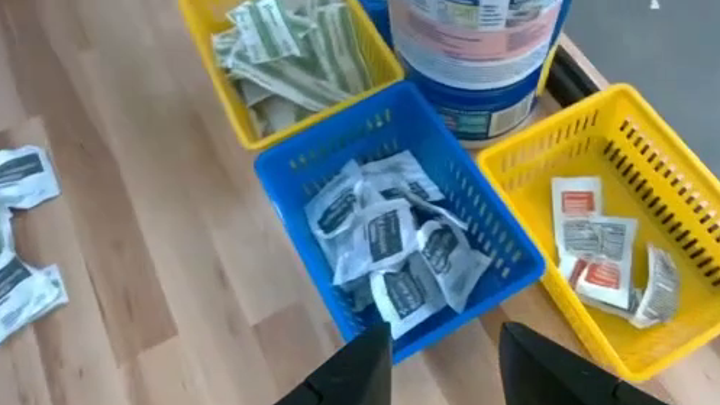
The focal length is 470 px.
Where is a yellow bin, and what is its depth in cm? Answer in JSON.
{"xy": [606, 138], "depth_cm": 32.0}
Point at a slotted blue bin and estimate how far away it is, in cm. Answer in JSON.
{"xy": [390, 123], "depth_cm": 31.6}
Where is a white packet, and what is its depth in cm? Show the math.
Pixel: (406, 290)
Edge pixels: (378, 309), (435, 280)
Size in pixels = √((435 - 378)² + (309 - 280)²) = 64 px
True size ≈ 3.9 cm
Distance from the camera = focal length · true size / size in pixels = 470 · 3.9 / 64 = 28.6 cm
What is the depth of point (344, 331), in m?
0.247
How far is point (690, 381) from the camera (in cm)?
28.0
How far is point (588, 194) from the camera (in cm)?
31.9
